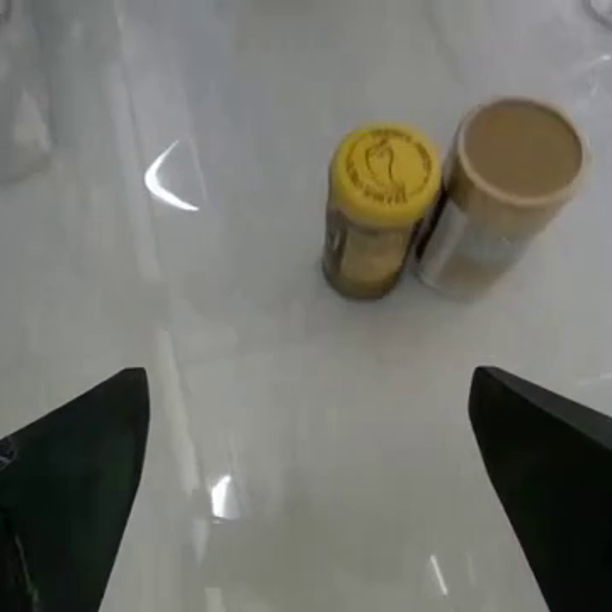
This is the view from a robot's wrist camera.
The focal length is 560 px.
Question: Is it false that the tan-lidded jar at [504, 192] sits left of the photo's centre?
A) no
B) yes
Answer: B) yes

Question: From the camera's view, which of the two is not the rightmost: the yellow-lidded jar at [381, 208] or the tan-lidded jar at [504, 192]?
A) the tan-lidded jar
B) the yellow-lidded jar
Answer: B) the yellow-lidded jar

